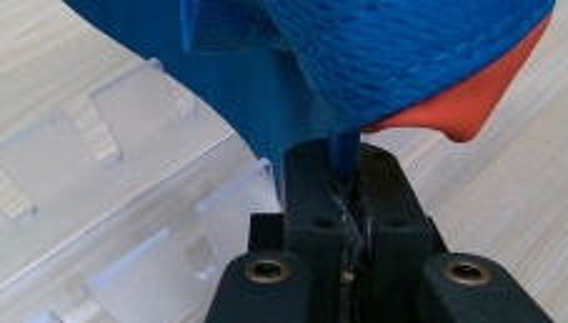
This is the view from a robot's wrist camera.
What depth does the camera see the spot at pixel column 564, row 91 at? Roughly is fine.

28 centimeters, roughly.

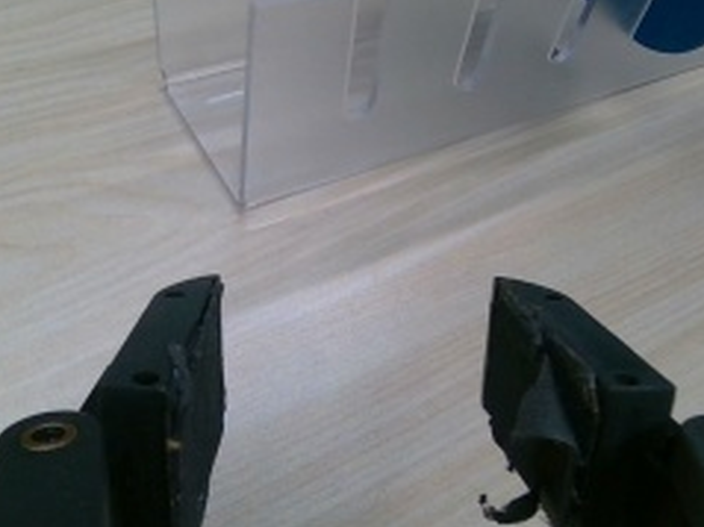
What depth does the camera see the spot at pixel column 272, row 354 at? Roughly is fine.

17 centimeters, roughly.

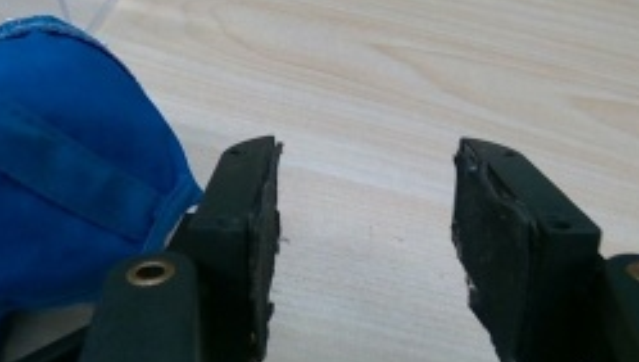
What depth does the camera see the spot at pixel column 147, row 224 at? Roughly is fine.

13 centimeters, roughly.

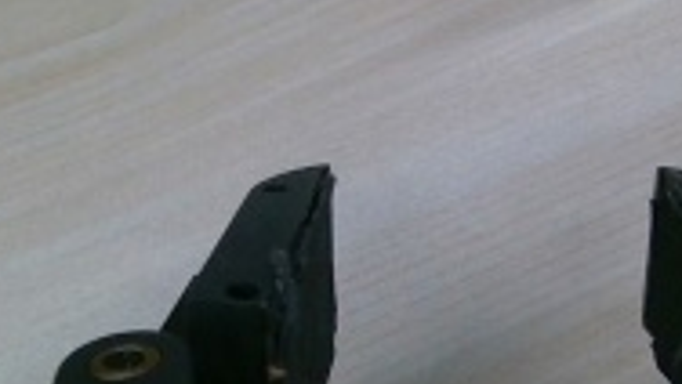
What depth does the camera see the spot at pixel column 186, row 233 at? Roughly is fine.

15 centimeters, roughly.

